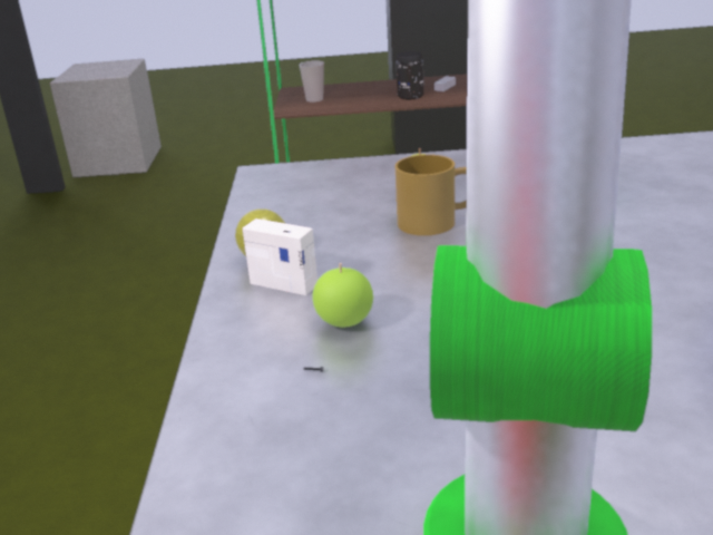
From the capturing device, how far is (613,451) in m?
0.65

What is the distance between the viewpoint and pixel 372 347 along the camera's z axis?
0.81 meters

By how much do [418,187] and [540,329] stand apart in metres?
0.60

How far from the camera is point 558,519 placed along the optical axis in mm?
481

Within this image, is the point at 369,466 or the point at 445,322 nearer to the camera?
the point at 445,322

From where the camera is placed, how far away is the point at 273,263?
2.990 feet

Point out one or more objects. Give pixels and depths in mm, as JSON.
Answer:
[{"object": "box", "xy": [281, 256], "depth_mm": 901}, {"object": "mug", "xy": [427, 194], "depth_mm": 1005}]

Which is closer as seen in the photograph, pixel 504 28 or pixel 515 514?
pixel 504 28

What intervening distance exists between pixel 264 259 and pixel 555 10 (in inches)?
23.30

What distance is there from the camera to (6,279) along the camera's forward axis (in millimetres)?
2609

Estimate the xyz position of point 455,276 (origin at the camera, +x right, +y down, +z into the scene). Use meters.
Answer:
(0.054, 0.005, 0.434)

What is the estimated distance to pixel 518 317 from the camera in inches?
16.46

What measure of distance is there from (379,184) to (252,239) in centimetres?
34.4

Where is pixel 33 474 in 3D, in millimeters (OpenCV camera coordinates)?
(-720, 462, 1740)

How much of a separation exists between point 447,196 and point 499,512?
584 mm

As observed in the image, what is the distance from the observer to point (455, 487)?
0.57 m

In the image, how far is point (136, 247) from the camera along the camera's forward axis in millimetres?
2761

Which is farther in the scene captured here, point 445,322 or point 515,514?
point 515,514
